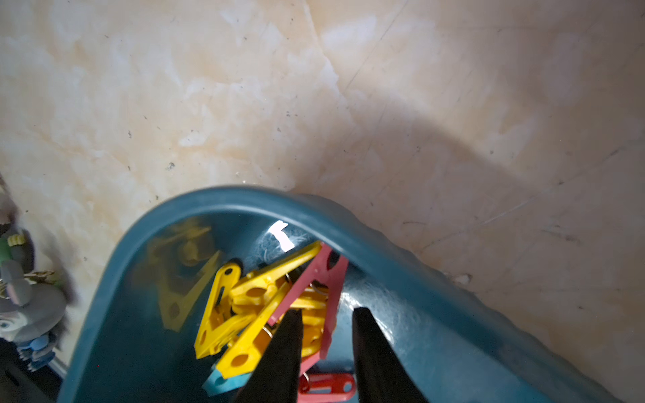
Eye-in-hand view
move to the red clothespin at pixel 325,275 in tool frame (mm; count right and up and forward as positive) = (+0, +15, +13)
